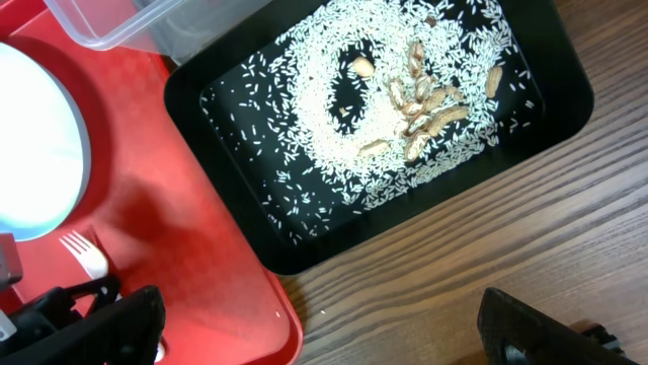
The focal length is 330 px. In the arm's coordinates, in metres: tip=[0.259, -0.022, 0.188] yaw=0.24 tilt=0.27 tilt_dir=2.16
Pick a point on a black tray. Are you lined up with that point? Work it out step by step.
Black tray: pixel (561, 95)
Going straight down, the gripper lands at: (342, 182)
Gap right in the image ≈ 0.161 m
Gap up in the image ≈ 0.073 m
Image right, in the arm's axes = (cos(yaw), sin(yaw)) = (cos(0.24), sin(0.24)) = (0.971, 0.238)
Image up, in the arm's axes = (-sin(yaw), cos(yaw)) = (-0.238, 0.971)
Move = gap right × image right + gap up × image up = 0.161 × (0.971, 0.238) + 0.073 × (-0.238, 0.971) = (0.139, 0.109) m
Goal = tip + move = (0.259, -0.022) + (0.139, 0.109) = (0.398, 0.087) m
Length of the move = √(0.139² + 0.109²) = 0.177 m
Lined up (within 0.02 m)? 0.177 ≥ 0.02, so no
